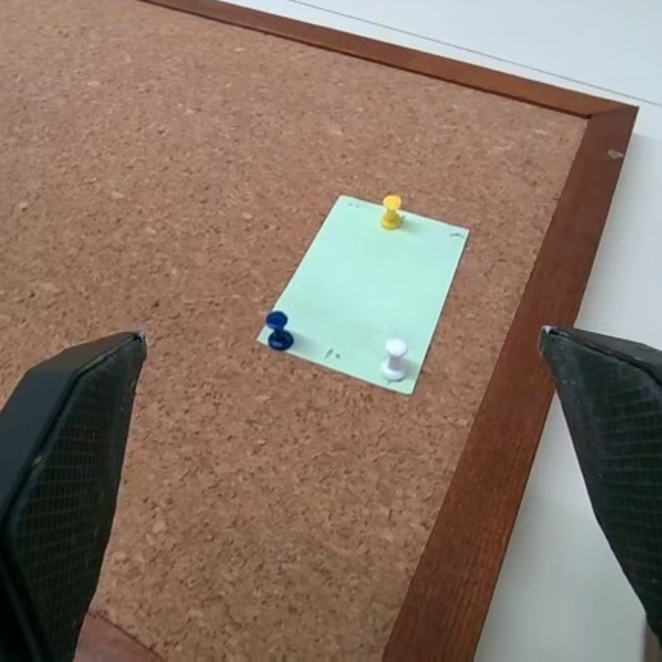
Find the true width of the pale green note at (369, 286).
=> 5 centimetres.
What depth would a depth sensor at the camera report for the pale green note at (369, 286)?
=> 20 centimetres.
